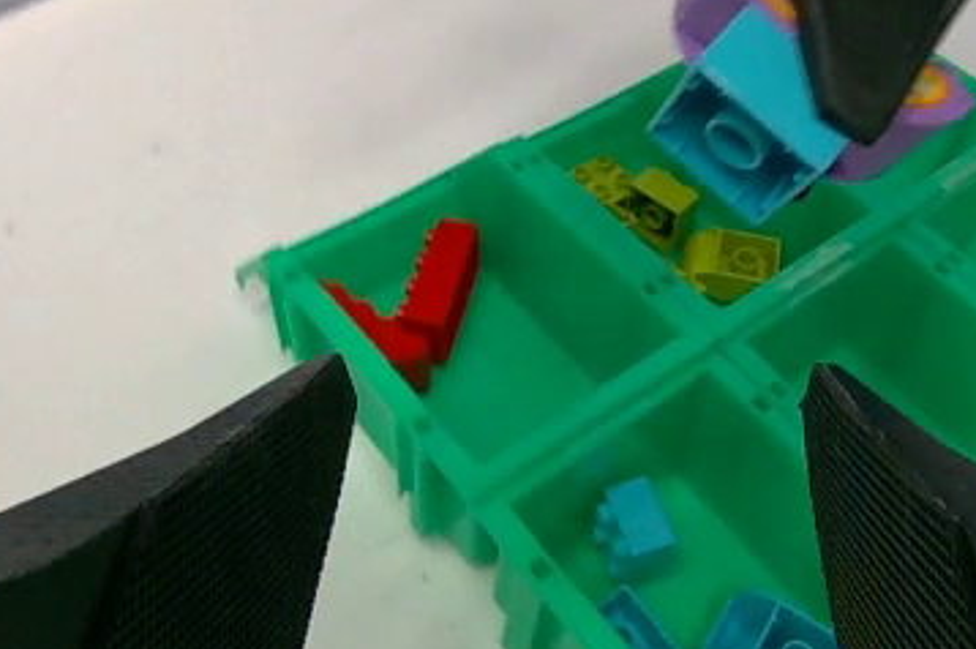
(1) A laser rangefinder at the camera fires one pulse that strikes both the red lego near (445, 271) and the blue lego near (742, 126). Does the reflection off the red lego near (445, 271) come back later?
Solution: yes
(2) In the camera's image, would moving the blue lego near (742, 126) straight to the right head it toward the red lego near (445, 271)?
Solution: no
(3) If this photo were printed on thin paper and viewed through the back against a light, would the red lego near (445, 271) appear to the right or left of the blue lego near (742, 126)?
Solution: right
